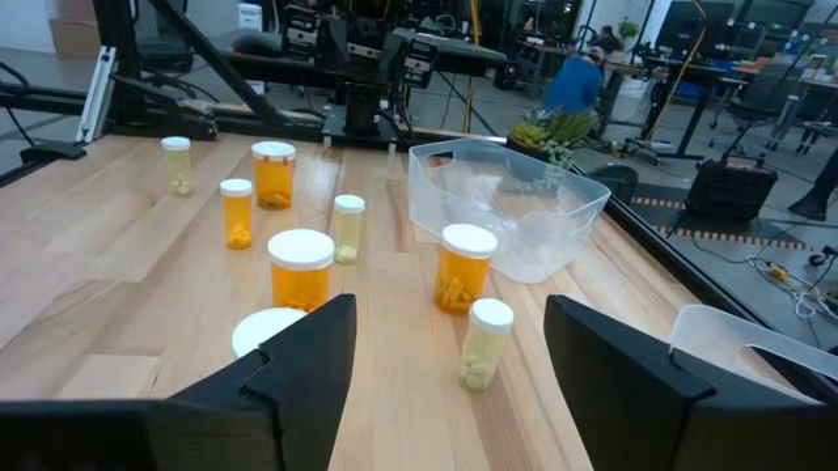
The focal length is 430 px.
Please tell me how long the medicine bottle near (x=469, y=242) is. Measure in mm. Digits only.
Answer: 78
